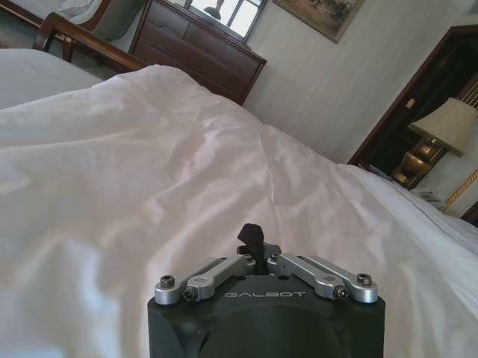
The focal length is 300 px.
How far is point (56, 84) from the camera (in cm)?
100.4
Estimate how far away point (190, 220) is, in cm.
43.4
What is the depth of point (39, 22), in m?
2.33
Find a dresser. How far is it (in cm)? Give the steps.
Position in the image: (173, 37)
Endpoints: (139, 23), (257, 76)
Apparent size = sqrt((257 - 139)^2 + (76 - 23)^2) = 129 px
Actual size ≈ 114.3 cm
Depth = focal length * actual size / apparent size = 300 * 114.3 / 129 = 265.8 cm
